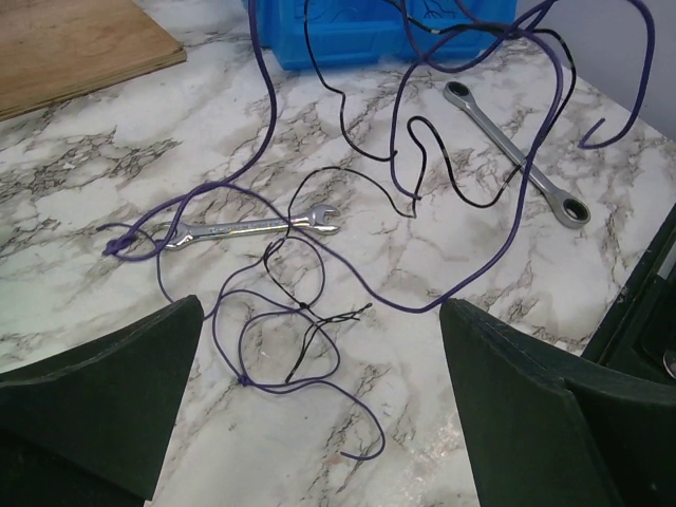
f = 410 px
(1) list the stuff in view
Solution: two wrenches, purple and black cords, blue bin, wooden board, dark gripper fingers
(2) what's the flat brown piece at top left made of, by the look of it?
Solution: wood
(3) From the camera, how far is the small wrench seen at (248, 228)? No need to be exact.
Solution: Approximately 0.34 m
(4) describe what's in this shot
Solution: Tangled purple and black cords lie over a marble-patterned surface with two metal wrenches, a blue plastic bin at the back and a wooden board at the top left.
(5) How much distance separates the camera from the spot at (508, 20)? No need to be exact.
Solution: Approximately 0.52 m
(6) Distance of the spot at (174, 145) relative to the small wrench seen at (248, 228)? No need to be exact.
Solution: Approximately 0.11 m
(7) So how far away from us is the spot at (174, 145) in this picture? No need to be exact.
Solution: Approximately 0.37 m
